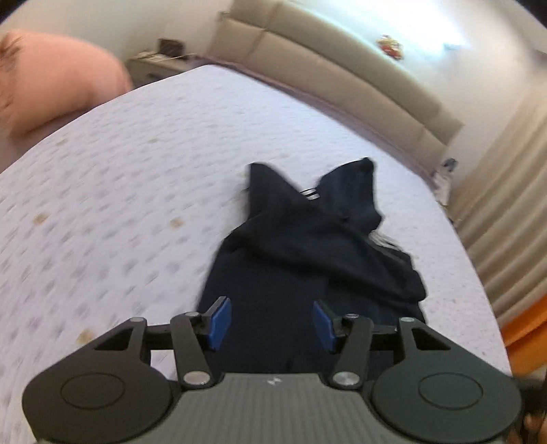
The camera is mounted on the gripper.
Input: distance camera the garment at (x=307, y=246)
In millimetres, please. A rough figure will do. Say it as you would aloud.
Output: Four hundred forty-eight millimetres
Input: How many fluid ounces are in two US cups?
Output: Two US cups hold 16 US fluid ounces.
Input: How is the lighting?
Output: The scene is brightly lit, with the pale sheet looking almost white.
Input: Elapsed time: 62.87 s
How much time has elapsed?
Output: 62.87 s
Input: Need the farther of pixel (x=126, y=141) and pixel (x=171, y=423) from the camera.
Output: Pixel (x=126, y=141)
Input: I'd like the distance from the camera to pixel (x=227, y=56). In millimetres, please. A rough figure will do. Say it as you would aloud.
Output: One thousand three hundred one millimetres
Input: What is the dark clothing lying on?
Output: It is lying on a pale, patterned sheet that looks like bedding.
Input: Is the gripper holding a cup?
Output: No, it isn't.
